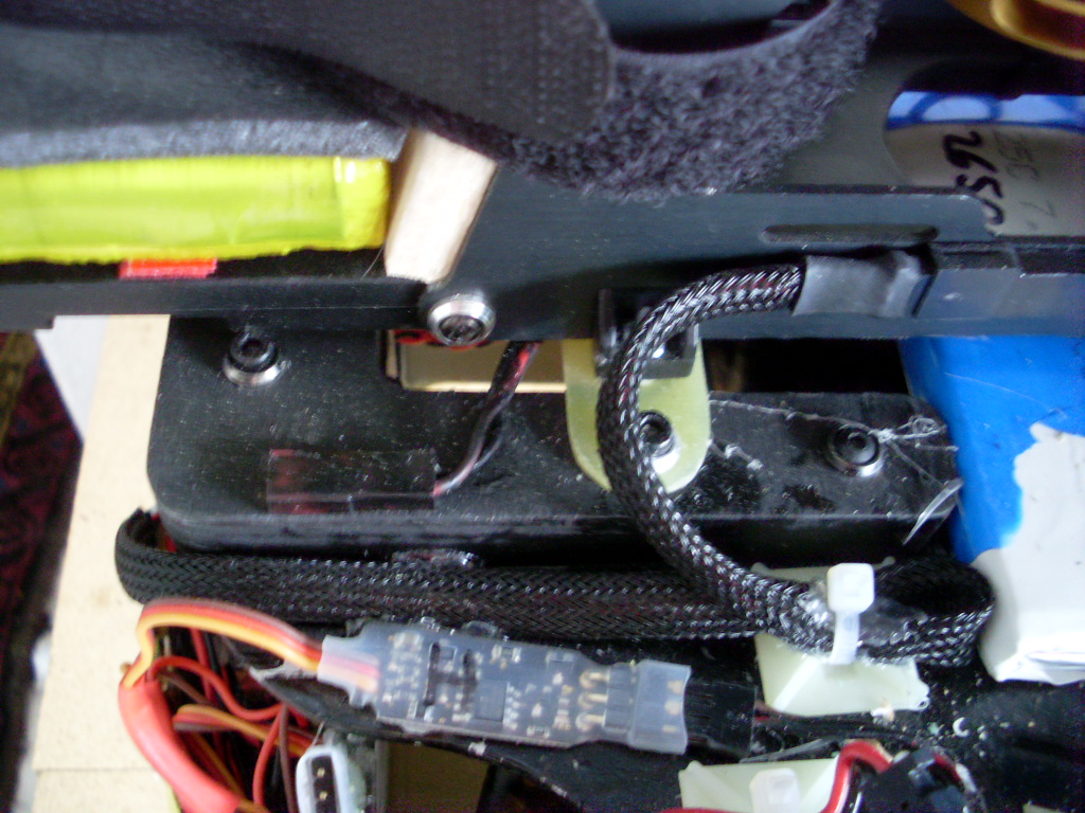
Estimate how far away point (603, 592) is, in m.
0.131
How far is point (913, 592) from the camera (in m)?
0.115
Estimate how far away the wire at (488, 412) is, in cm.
13.4
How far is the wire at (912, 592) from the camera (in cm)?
13.0
